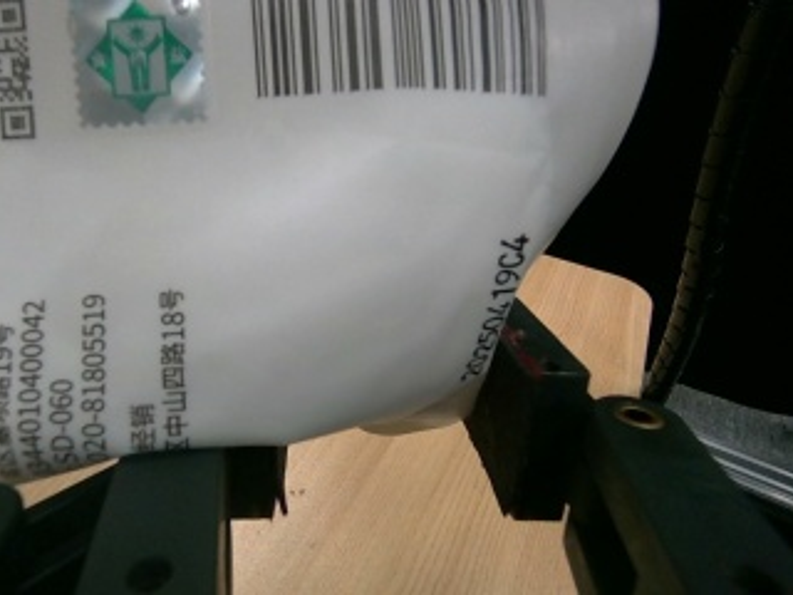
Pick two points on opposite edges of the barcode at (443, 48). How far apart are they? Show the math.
True size: about 3.3 cm
Edges: (254, 48), (546, 48)
Size in the image = 546 - 254 = 292 px
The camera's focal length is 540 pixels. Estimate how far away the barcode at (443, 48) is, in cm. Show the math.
Distance from the camera = focal length * true size / size in the image = 540 * 3.3 / 292 = 6.1 cm
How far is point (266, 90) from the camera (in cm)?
6.0
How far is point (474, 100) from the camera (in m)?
0.06
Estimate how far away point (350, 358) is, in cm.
6.4
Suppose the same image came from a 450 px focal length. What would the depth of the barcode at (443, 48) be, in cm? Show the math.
Distance from the camera = focal length * true size / size in the image = 450 * 3.3 / 292 = 5.1 cm
